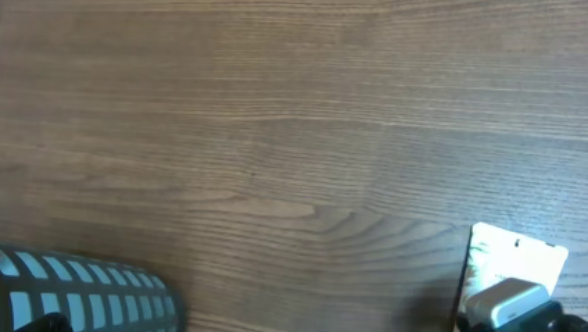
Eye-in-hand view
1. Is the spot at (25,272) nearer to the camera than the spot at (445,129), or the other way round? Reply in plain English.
That would be the spot at (25,272).
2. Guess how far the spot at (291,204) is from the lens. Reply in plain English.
About 452 mm from the camera.
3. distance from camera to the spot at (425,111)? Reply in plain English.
That's 440 mm.
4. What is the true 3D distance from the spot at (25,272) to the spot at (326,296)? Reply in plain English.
I'd say 257 mm.
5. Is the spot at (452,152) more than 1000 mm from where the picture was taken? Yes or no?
No
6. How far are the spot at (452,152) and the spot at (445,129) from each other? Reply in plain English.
23 mm or so.
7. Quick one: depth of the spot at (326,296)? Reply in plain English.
I'd estimate 422 mm.
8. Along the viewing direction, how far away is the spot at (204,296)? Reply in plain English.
I'd estimate 453 mm.
